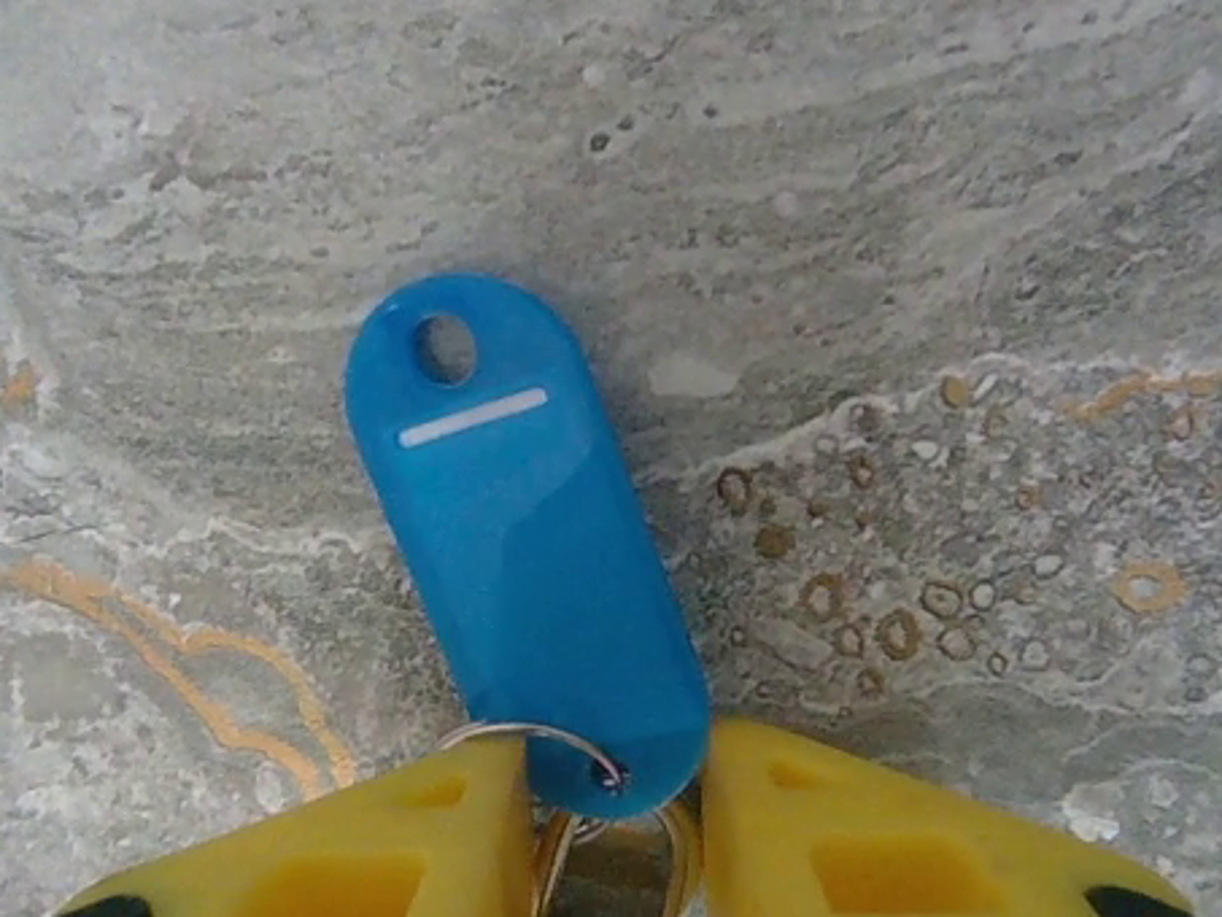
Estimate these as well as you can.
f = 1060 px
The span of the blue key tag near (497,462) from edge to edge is 0.8 inches.
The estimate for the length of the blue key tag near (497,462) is 1.9 inches.
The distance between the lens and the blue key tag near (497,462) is 3.4 inches.
